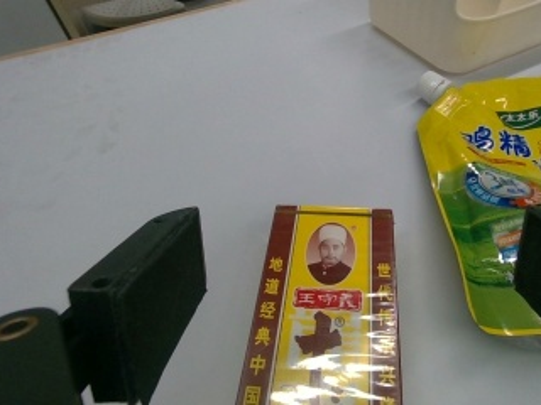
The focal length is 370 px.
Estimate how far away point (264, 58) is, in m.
0.326
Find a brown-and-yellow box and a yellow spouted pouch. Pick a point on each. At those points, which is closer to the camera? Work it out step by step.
Brown-and-yellow box: at (323, 345), depth ≈ 13.9 cm
Yellow spouted pouch: at (535, 140), depth ≈ 23.6 cm
Comparison: 13.9 < 23.6
Closer: brown-and-yellow box
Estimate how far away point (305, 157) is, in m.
0.241
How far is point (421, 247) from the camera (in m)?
0.193
